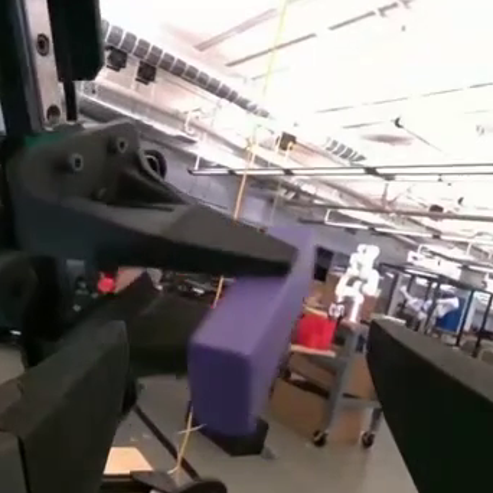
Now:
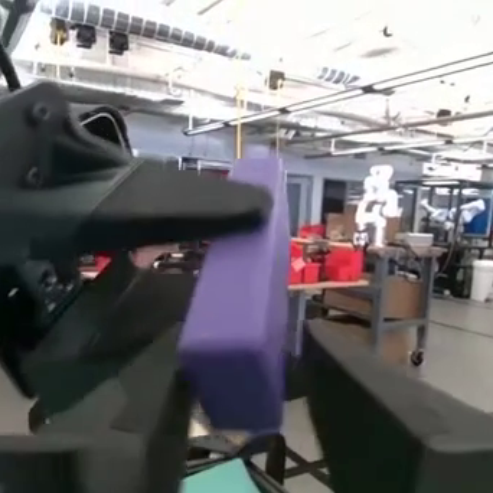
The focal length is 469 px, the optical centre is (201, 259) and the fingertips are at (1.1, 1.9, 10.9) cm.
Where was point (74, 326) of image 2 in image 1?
[94, 329]
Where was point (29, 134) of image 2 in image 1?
[105, 160]
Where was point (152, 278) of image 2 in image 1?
[171, 303]
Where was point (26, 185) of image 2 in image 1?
[96, 200]
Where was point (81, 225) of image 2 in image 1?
[142, 243]
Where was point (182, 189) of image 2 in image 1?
[230, 234]
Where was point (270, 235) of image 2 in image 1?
[286, 283]
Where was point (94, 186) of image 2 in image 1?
[157, 214]
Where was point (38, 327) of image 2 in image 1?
[61, 323]
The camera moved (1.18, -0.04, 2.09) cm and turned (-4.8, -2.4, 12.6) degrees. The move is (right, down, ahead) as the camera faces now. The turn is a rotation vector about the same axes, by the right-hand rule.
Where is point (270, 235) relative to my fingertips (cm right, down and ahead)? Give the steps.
In image 1: (286, 283)
Lens distortion: small
Corrected for the turn = (286, 283) rotated by (4.8, 2.4, -12.6) degrees = (305, 223)
Disparity in x = 305 − 270 = 35 px
Pixels from centre = 305 − 201 = 104 px
Depth = (focal length × move right − pixels from centre × move ahead) ÷ disparity = (469 × 1.18 − 104 × 2.09) ÷ 35 = (553.42 − 217.36) ÷ 35 = 336.06 ÷ 35 = 9.6 cm
Right of the camera = (x − centre x) × depth ÷ focal length = (270 − 201) × 9.6 ÷ 469 = 1.4 cm
Down from the camera = (y − centre y) × depth ÷ focal length = (235 − 259) × 9.6 ÷ 469 = -0.5 cm
Offset = (right, down, depth) − fingertips = (1.4, -0.5, 9.6) − (1.1, 1.9, 10.9) = (0.3, -2.4, -1.3) cm
Between the fingers? no
